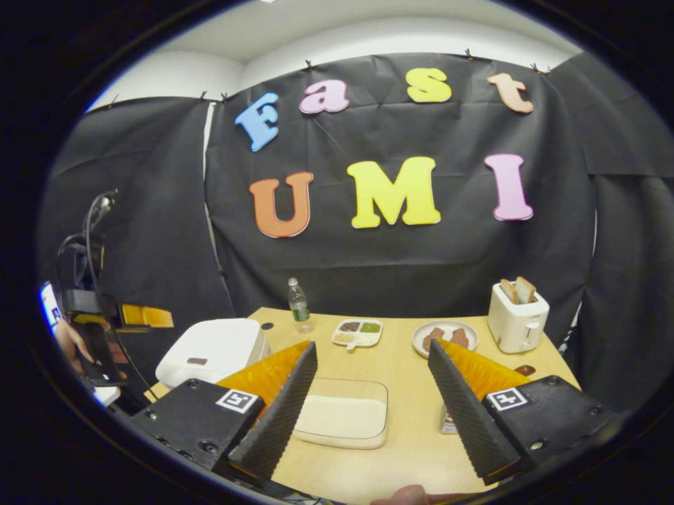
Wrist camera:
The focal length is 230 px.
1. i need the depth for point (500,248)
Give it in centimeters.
71 centimeters.
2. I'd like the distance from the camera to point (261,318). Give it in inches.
36 inches.
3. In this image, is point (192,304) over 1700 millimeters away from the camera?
No.
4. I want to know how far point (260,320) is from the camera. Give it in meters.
0.90 meters.
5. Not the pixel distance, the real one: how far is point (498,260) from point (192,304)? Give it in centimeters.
155 centimeters.
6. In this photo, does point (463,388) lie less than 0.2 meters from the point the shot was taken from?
Yes.
